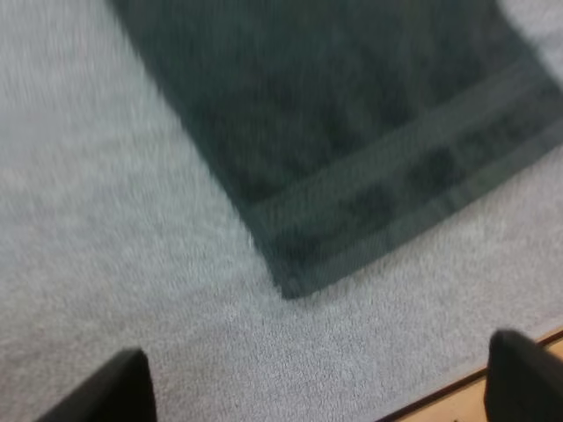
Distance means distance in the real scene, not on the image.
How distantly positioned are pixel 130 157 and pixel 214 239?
6.9 centimetres

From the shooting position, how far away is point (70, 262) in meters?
0.296

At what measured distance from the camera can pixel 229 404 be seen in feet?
0.976

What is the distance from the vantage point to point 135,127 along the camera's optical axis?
322 millimetres

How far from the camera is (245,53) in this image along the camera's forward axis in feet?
1.134

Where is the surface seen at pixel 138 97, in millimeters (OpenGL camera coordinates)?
(-95, 74, -326)

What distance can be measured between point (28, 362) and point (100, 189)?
100 millimetres

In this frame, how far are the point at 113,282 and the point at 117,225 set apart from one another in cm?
3.3

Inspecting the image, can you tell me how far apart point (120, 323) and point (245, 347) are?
0.071 m

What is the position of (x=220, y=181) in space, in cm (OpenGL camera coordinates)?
(-4.5, 2.3, -32.5)

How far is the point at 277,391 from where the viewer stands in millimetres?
303

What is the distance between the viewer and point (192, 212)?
0.319m

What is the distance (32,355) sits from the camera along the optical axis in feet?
0.920

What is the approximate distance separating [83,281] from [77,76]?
0.123 m

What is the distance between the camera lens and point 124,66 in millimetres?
329

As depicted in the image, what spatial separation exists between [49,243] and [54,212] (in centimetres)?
1.8

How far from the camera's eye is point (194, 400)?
294mm

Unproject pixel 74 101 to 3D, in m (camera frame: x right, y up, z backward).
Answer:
(-0.130, 0.070, -0.317)
